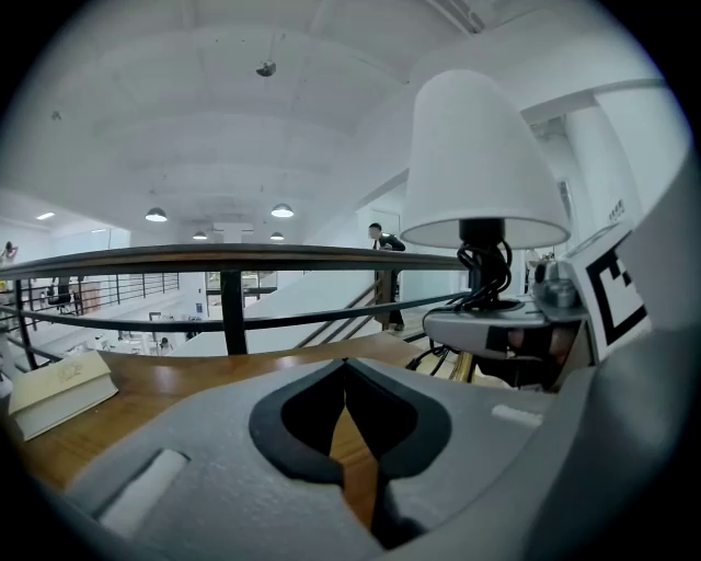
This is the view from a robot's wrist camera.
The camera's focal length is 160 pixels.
[request] Which one is deeper in the image, point (275,196) or point (351,286)?
1: point (275,196)
2: point (351,286)
[reply] 1
[request] From the camera, how far is point (365,218)?
1: 211 centimetres
2: 352 centimetres
3: 127 centimetres
[reply] 2
[request] Measured from the camera, is point (278,173) farther than point (261,344)?
1: No
2: Yes
[reply] 2
[request] Camera-to-point (216,160) range?
1: 272 centimetres
2: 480 centimetres
[reply] 1
[request] Estimate the camera's range to point (223,163).
1: 292 centimetres
2: 50 centimetres
3: 90 centimetres
4: 162 centimetres
[reply] 1
[request] What distance separates point (278,173) from point (351,286)?
1: 1422 centimetres
2: 375 centimetres
3: 2769 centimetres
4: 730 centimetres
[reply] 2
